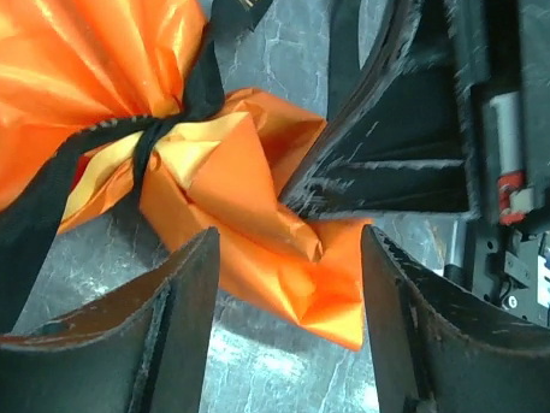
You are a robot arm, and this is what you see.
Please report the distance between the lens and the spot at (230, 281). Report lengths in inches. I'd say 8.1 in.
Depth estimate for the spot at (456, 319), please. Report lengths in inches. Close to 3.0 in.
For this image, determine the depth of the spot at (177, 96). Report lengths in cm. Maybe 19.8 cm.
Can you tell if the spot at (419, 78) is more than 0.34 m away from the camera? no
